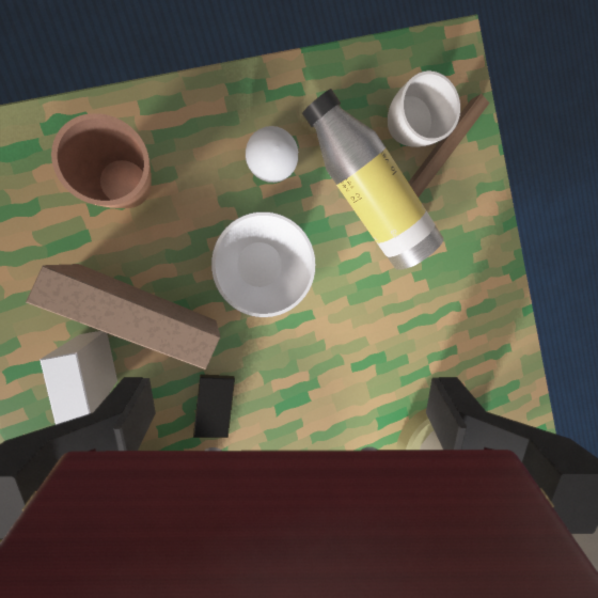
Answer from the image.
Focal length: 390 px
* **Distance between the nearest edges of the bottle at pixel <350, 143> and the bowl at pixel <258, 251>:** 5 cm
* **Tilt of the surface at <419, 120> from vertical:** 90 deg
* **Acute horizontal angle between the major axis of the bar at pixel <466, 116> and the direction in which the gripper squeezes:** 52 deg
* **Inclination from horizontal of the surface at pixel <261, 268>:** 0 deg
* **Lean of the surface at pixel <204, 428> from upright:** 90 deg
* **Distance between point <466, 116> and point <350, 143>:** 14 cm
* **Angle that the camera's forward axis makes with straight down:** 15 deg
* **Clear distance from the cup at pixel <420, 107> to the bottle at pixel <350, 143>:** 2 cm
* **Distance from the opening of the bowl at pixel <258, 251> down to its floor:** 3 cm
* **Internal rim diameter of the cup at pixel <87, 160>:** 5 cm
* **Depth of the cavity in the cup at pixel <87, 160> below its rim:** 7 cm
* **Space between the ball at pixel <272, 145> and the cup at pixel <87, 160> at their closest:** 7 cm
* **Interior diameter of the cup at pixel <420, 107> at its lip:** 5 cm
